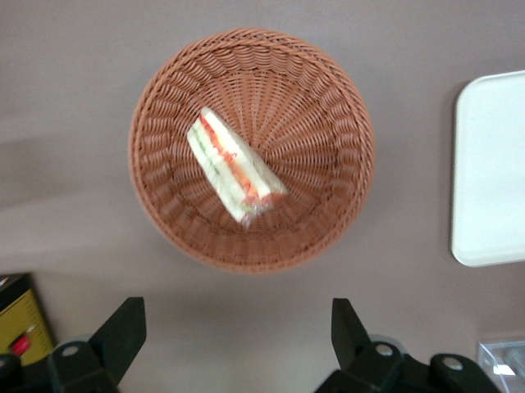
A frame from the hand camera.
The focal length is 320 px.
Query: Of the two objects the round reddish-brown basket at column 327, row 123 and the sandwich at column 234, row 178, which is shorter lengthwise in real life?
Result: the sandwich
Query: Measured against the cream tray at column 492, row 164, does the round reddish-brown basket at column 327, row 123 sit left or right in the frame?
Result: left
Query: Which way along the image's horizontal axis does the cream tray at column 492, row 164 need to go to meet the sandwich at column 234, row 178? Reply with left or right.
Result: left
